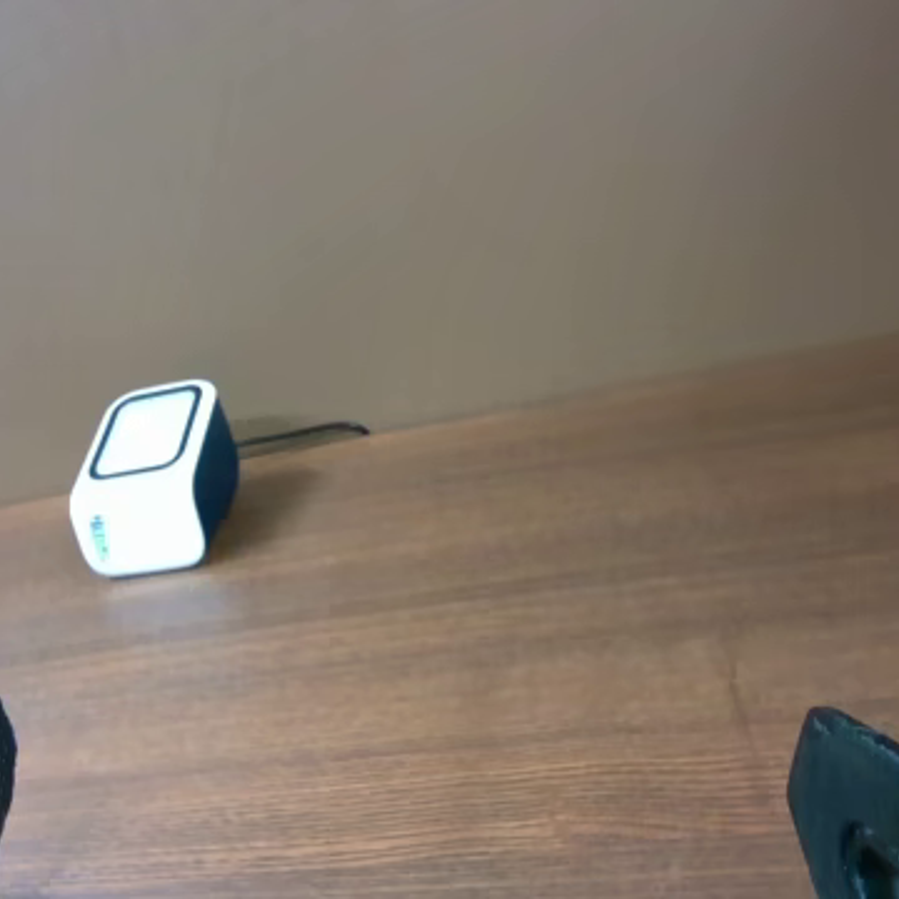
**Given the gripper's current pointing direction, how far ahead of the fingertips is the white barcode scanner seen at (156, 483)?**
approximately 38 centimeters

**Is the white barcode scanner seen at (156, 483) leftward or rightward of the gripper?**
left

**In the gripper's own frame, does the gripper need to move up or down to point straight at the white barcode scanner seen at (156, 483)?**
down

